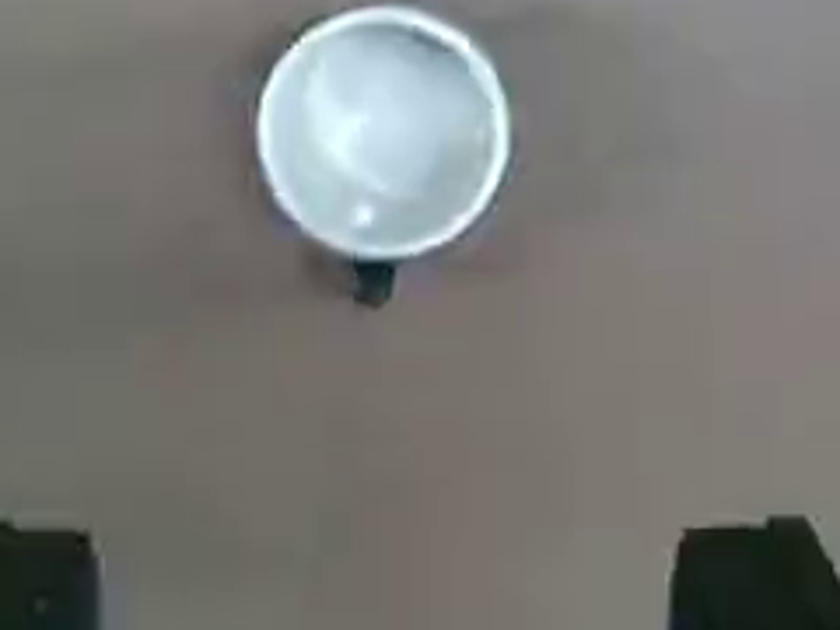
- Could a parallel gripper set to 0.052 m close around the white mug seen at [386, 127]? Reply YES or NO.
- NO
- Range to the white mug seen at [386, 127]?
- Approximately 0.569 m
